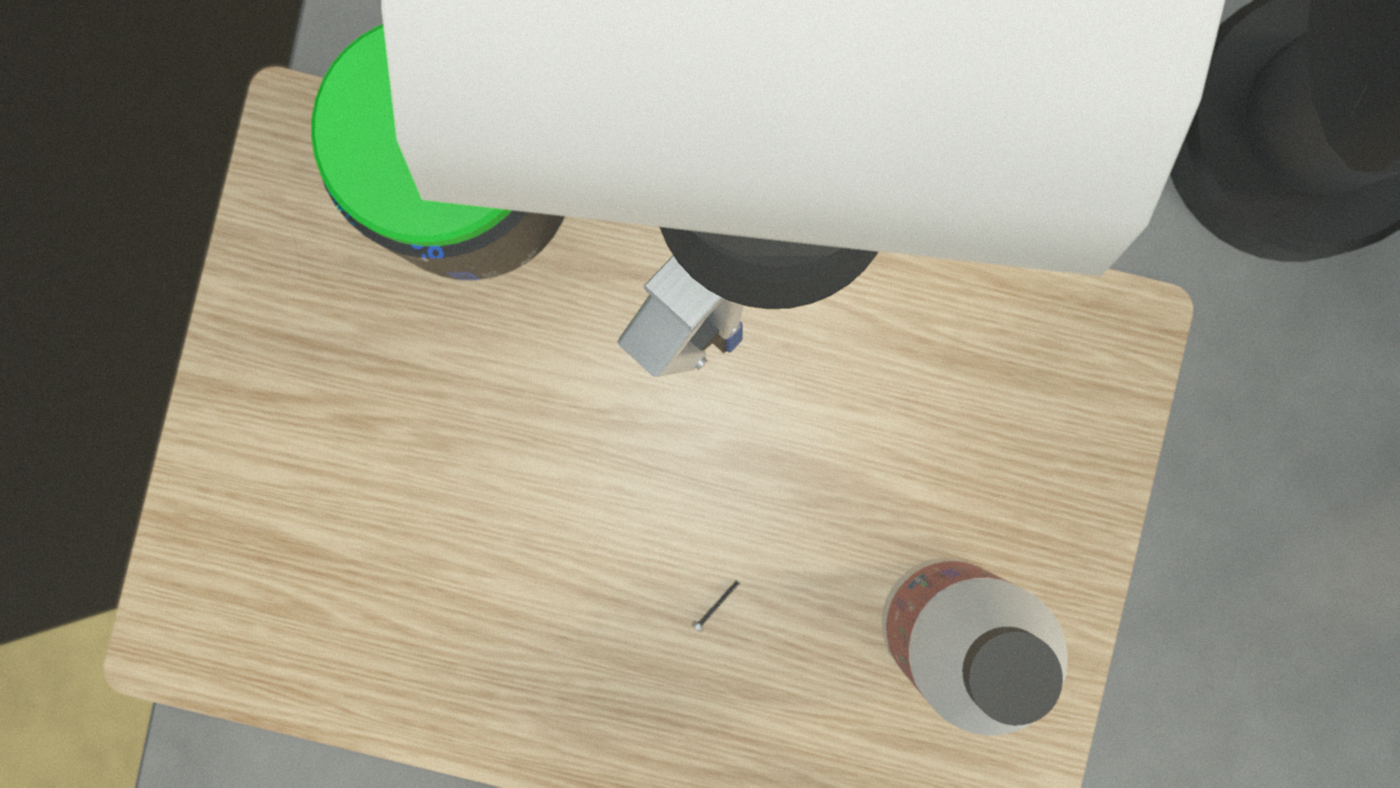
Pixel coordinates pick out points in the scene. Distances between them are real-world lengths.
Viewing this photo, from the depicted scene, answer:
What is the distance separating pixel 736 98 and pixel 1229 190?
0.419 metres

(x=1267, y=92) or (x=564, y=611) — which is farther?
(x=564, y=611)

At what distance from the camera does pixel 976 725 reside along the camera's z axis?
493 millimetres

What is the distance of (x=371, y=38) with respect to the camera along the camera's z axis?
19.37 inches

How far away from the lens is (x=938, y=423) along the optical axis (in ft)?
1.949

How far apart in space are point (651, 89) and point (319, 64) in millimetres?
439

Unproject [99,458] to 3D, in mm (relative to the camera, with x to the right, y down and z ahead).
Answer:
(-517, 56, 1240)

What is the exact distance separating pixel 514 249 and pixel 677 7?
0.362 metres

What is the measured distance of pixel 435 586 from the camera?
593 millimetres

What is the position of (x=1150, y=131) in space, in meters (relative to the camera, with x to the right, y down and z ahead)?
(0.061, -0.036, 0.196)

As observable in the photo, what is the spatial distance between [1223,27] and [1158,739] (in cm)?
28.8

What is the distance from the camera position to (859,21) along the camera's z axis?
7.48 inches

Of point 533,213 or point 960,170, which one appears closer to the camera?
point 960,170

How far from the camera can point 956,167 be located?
0.204 meters

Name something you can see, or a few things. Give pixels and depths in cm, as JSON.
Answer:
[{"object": "bottle", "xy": [975, 646], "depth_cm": 46.8}]

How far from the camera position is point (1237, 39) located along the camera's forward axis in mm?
564

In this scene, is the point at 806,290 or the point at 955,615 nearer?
the point at 806,290

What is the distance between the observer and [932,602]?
1.670ft
